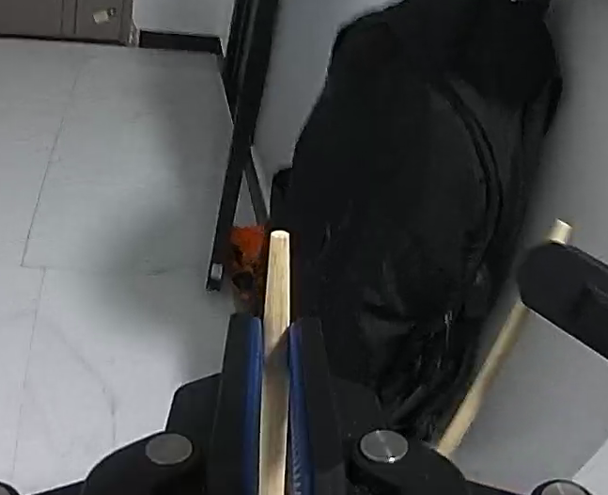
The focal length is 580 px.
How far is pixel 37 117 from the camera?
1588 mm

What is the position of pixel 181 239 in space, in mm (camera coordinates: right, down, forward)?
(-275, -16, 1292)

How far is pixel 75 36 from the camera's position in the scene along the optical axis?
85.32 inches

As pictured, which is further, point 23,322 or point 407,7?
point 23,322

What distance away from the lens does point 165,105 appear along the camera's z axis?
1824mm

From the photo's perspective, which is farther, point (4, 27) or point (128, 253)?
point (4, 27)

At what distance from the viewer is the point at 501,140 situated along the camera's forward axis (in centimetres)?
37.3

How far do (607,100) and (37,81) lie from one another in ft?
6.158

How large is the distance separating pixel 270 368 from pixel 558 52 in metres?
0.407

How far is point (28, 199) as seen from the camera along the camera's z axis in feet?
4.170

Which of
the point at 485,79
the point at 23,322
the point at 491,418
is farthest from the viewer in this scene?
the point at 23,322

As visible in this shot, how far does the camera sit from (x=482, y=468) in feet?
1.641

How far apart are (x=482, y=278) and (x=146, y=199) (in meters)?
1.096

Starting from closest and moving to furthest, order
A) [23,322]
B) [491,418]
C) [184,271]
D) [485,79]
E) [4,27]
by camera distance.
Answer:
[485,79] < [491,418] < [23,322] < [184,271] < [4,27]

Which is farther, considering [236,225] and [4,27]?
[4,27]

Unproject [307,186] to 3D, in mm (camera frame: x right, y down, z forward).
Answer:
(4, -56, 539)

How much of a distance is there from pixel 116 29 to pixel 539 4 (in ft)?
7.089

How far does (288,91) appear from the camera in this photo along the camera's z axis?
121.3 centimetres

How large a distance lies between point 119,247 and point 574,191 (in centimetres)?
101.1

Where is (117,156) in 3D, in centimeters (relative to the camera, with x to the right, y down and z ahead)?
(-50.9, -24.4, 151.8)

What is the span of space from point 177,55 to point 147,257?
4.213ft

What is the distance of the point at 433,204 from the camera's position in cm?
38.1

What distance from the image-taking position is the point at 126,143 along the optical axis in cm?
157.9
